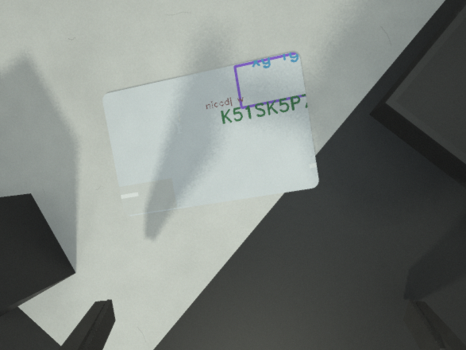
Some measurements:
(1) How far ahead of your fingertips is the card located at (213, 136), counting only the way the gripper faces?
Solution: Approximately 4 centimetres.
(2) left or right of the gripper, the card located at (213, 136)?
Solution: Left, judging by the image.
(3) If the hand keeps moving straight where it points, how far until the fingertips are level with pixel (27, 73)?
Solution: 7 centimetres in the pointing direction.
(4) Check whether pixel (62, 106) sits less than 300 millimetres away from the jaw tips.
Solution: yep
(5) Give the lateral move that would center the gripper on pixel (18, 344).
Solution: It's 12 centimetres left.
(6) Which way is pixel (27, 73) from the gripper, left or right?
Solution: Left, that's it.
